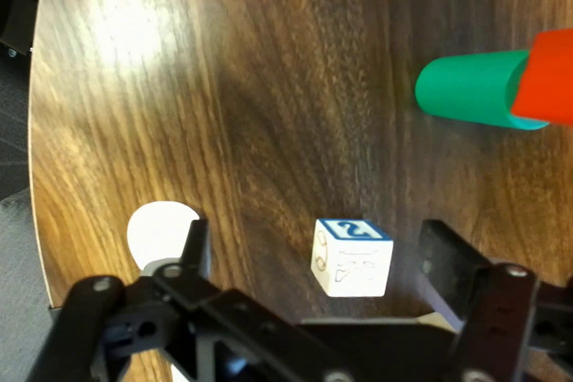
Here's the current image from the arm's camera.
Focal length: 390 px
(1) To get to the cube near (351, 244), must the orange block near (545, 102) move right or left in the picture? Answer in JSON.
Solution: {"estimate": "left"}
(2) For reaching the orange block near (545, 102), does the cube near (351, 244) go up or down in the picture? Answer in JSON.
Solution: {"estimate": "up"}
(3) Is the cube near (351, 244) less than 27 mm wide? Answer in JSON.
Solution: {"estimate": false}
